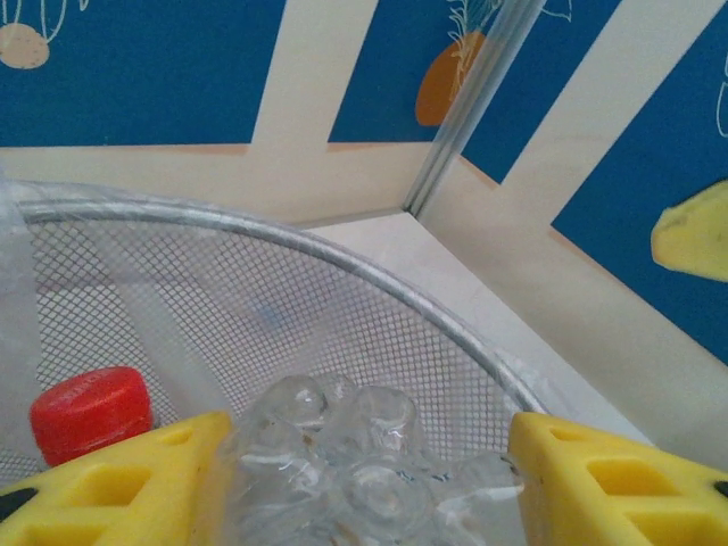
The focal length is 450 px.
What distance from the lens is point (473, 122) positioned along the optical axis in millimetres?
781

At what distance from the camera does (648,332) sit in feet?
2.156

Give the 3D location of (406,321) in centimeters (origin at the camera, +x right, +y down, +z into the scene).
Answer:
(1.8, 2.1, 19.6)

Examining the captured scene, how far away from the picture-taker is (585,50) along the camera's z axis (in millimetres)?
643

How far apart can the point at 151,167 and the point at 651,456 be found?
0.523m

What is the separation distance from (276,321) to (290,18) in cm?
39.5

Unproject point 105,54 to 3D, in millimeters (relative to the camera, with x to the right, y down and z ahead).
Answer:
(-226, -190, 386)

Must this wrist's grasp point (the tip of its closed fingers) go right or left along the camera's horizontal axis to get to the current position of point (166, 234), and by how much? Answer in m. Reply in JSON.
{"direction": "left", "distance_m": 0.080}

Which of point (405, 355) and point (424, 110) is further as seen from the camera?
point (424, 110)

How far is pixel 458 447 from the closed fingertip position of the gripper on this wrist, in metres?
0.113

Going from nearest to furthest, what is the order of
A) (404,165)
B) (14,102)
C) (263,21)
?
(14,102) → (263,21) → (404,165)

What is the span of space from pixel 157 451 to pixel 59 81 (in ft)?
1.392

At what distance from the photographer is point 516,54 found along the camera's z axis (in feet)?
2.330

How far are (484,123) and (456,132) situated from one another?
0.160ft

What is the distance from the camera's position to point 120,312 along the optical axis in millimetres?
183

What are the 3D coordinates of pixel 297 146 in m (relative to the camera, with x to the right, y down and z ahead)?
(-0.091, -0.171, 0.605)

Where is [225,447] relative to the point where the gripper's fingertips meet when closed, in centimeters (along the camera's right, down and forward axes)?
(-2.9, 0.0, -0.5)

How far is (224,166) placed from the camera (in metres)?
0.552

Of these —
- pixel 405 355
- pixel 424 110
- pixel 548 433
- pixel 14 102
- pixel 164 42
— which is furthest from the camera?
pixel 424 110

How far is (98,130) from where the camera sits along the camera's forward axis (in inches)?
16.73

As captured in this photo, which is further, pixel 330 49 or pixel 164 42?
pixel 330 49

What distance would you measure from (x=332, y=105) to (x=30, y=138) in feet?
1.119

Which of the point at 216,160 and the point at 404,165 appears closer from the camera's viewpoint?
the point at 216,160

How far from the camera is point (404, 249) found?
29.59 inches

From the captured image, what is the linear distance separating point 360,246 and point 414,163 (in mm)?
217

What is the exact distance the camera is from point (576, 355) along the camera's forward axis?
0.739 metres

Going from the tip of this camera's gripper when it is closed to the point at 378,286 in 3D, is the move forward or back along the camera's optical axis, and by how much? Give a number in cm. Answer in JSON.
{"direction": "forward", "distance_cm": 10.2}
